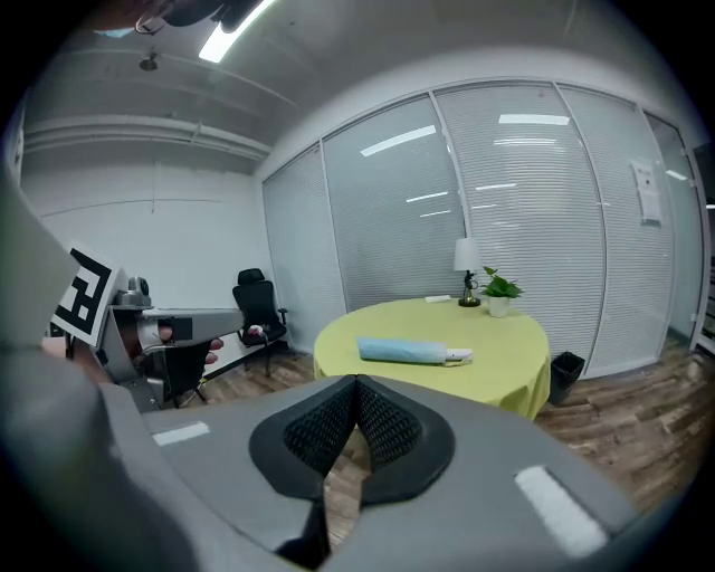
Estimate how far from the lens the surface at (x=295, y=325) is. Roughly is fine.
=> Approximately 212cm.
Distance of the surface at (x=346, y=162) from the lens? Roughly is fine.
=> Approximately 132cm.
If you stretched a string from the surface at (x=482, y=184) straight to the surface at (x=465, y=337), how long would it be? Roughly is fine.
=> Approximately 103cm.
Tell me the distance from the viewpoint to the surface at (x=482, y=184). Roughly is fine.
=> Approximately 87cm.
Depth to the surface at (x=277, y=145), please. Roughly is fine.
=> Approximately 170cm.
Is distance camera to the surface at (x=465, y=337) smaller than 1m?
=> Yes.
